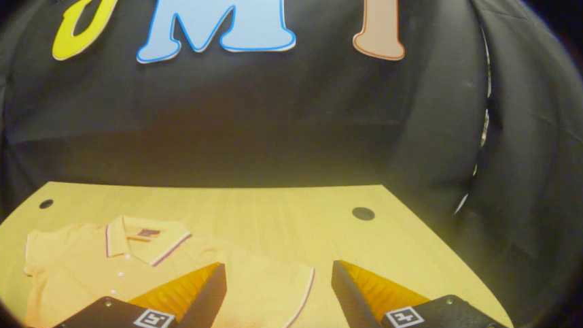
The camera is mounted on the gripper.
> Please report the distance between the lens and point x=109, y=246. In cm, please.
24.6 centimetres
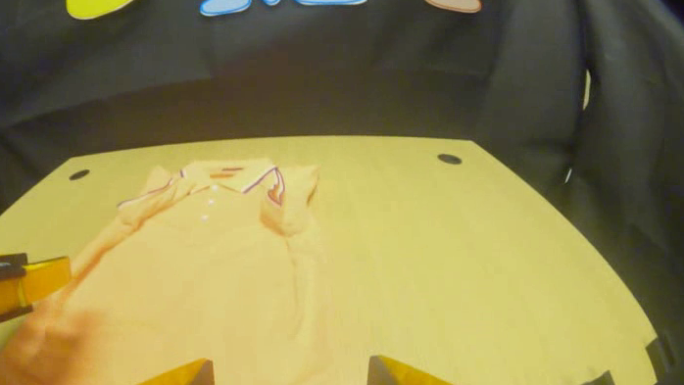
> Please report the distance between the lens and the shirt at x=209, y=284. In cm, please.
29.2 centimetres
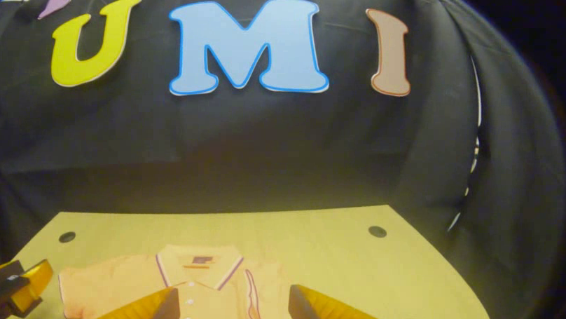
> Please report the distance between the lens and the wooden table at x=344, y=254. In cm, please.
43.8 centimetres
